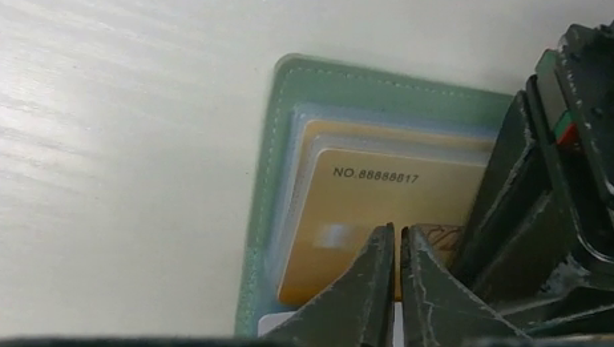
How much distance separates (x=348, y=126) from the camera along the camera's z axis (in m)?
0.161

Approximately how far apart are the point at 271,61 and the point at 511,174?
73 mm

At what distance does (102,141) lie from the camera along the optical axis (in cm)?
15.9

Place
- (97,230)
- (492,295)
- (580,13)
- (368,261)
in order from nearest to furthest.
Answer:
(368,261), (492,295), (97,230), (580,13)

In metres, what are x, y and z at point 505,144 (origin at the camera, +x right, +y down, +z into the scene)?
(0.054, -0.008, 0.150)

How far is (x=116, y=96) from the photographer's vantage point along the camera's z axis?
15.7 cm

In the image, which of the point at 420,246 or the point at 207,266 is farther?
the point at 207,266

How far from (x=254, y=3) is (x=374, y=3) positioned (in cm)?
3.5

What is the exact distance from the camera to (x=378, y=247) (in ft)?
0.405

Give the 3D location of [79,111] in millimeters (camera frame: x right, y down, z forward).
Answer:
(-57, -16, 156)

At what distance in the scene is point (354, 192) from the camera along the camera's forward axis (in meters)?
0.161

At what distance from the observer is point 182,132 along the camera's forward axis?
0.163m

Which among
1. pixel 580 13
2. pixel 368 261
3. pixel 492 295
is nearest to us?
pixel 368 261

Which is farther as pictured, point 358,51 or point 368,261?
point 358,51

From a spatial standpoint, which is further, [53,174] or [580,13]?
[580,13]

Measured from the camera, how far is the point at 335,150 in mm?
154

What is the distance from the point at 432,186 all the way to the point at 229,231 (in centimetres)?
6.1

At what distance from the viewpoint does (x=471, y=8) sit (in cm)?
17.5

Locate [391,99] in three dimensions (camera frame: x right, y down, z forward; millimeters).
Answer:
(26, -23, 174)

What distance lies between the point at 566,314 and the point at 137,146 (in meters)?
0.118

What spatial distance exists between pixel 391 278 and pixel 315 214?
0.055 m

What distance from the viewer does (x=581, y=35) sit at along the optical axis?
0.133m
